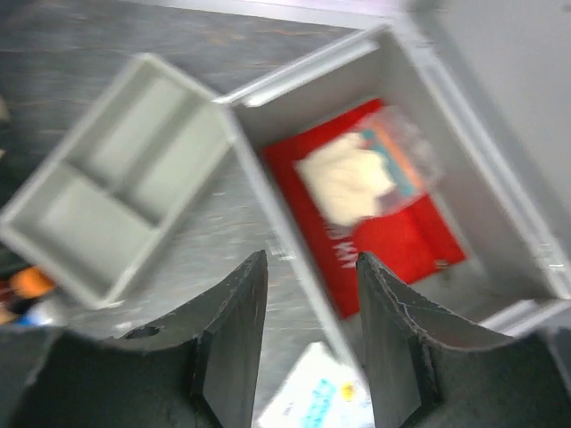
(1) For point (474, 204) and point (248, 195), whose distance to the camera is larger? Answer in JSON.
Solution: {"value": "point (248, 195)"}
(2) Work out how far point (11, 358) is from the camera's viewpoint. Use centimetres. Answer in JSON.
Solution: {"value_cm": 3.4}
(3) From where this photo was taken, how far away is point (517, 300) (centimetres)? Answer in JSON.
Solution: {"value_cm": 29.0}
